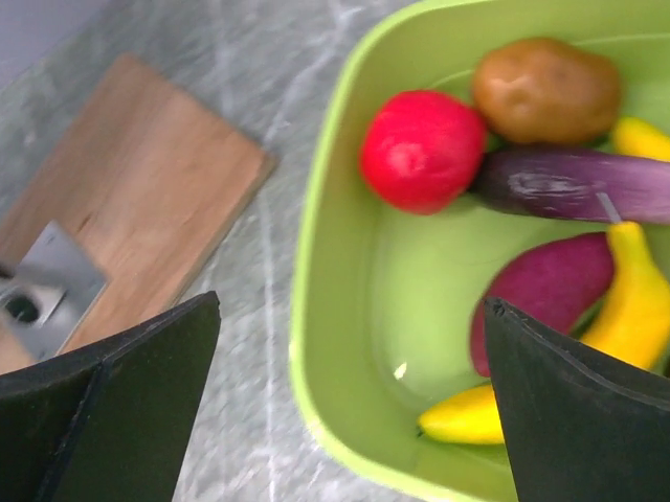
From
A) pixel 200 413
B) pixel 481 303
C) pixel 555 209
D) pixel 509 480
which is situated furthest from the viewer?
pixel 200 413

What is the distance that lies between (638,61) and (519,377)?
0.838 ft

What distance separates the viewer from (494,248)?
0.297 m

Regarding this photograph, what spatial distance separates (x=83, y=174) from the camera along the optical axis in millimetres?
443

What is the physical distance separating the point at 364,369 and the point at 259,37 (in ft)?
1.021

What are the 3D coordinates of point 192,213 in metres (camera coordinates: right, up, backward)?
(-0.119, 0.031, -0.387)

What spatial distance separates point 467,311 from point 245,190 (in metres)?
0.198

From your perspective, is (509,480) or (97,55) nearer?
(509,480)

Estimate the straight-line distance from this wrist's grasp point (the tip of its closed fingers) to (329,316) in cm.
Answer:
13.0

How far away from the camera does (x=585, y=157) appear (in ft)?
0.784

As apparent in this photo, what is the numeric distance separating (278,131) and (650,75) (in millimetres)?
271

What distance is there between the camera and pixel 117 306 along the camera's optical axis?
0.395 meters

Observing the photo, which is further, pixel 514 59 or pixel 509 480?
pixel 514 59

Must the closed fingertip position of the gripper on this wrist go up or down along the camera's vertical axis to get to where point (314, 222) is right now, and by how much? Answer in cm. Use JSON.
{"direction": "up", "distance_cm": 3.5}

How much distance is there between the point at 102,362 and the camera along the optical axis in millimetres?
91

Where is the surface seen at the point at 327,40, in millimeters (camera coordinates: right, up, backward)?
(-6, 181, -389)

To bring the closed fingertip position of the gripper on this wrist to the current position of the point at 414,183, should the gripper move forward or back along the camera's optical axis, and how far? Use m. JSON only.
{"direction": "forward", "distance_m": 0.114}

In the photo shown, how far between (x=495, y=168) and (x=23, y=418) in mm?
254

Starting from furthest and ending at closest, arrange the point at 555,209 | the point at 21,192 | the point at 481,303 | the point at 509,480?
the point at 21,192
the point at 481,303
the point at 555,209
the point at 509,480

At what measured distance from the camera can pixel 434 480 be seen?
0.217 meters

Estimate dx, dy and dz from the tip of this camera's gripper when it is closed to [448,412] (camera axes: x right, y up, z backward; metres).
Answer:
(0.060, -0.073, -0.103)

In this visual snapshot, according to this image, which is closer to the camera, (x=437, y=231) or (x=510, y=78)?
(x=510, y=78)

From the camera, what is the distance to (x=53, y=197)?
17.76 inches

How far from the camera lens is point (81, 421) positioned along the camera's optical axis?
0.268 feet

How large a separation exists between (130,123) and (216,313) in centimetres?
34.8

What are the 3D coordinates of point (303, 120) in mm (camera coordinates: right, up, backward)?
(-26, 109, -380)

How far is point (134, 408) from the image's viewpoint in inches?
3.92
